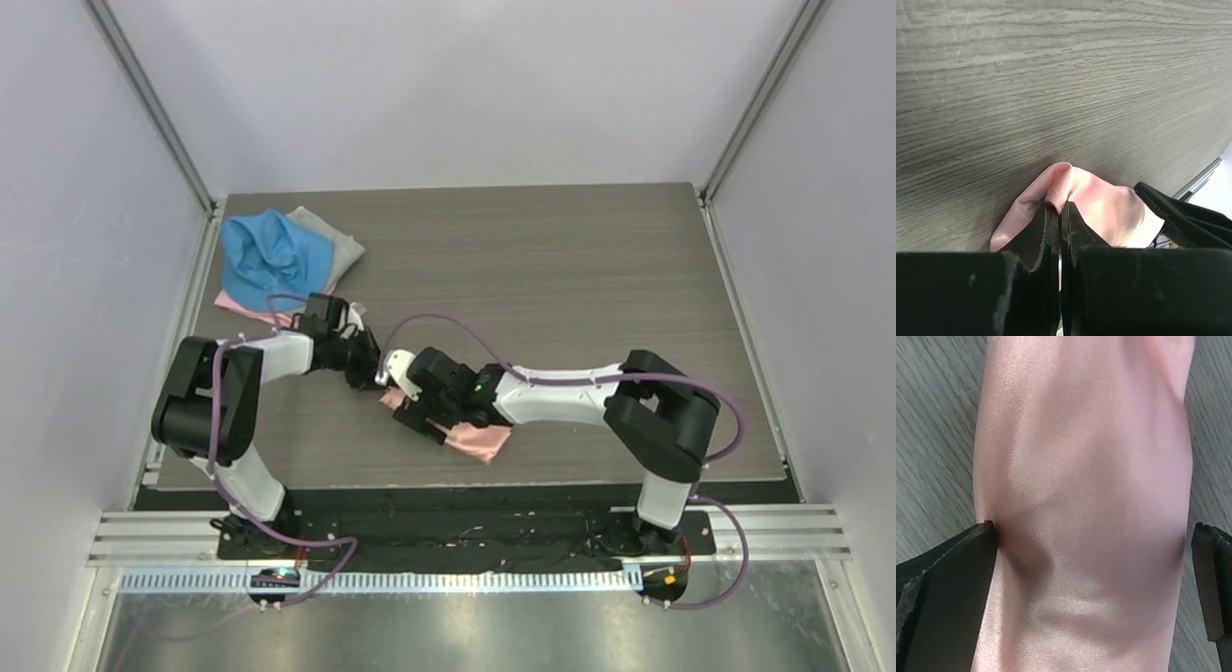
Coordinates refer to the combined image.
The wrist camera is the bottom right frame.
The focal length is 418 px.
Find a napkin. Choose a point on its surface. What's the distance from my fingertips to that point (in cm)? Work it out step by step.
Where the fingertips would meet: pixel (1094, 536), depth ≈ 14.9 cm
Napkin: pixel (1079, 455), depth ≈ 12.9 cm
Forward = object depth − fingertip depth = 12.9 − 14.9 = -2.0 cm
Right of the fingertips ≈ -0.4 cm
Down from the fingertips ≈ -2.8 cm
Straight-line distance = √(forward² + right² + down²) = √((-2.0)² + (-0.4)² + (-2.8)²) = 3.5 cm
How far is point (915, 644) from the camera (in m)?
0.09
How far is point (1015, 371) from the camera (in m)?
0.12
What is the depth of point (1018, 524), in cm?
13.5
